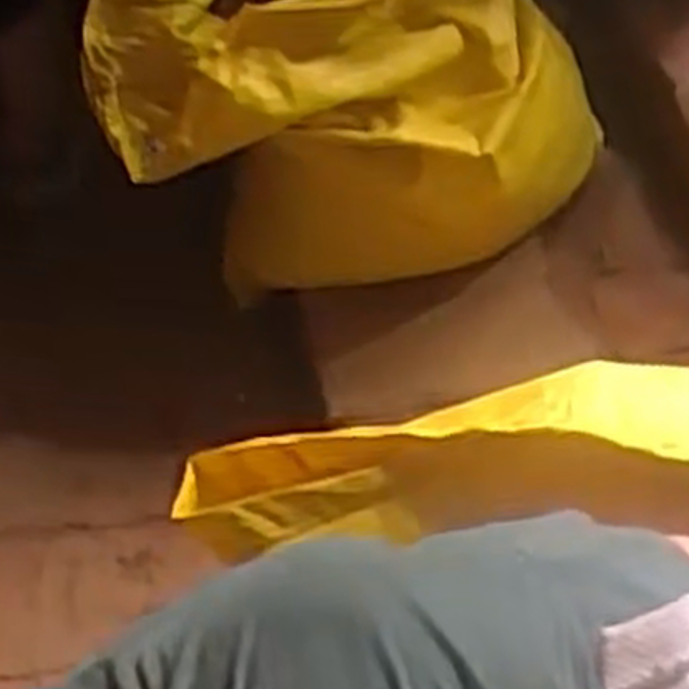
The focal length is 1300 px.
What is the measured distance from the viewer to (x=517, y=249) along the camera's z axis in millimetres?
1096

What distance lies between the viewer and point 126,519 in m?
1.026

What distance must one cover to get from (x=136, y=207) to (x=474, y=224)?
1.080 feet

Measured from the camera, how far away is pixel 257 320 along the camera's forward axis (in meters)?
1.140

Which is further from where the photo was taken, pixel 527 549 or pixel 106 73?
pixel 106 73

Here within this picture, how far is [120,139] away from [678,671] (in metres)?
0.740

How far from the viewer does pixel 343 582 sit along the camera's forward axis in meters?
0.445

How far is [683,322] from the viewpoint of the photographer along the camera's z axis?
1.062 m

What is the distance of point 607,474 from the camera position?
0.639 meters

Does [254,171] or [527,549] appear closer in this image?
[527,549]

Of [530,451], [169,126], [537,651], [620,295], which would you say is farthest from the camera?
[620,295]

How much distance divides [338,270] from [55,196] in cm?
27.7

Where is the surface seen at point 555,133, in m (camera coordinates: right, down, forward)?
(0.165, -0.164, 1.002)

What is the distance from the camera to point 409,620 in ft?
1.448

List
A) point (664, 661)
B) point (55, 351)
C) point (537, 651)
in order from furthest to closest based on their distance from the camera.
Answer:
point (55, 351) > point (537, 651) > point (664, 661)

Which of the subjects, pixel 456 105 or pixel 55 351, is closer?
pixel 456 105

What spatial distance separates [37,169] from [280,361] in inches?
10.88

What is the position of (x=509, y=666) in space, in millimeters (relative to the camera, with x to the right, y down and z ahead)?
(60, 116, 478)

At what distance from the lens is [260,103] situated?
92.7 cm

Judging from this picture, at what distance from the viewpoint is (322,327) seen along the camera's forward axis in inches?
43.14

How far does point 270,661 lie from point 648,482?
272 mm

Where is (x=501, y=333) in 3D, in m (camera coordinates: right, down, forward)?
(0.131, -0.009, 1.086)
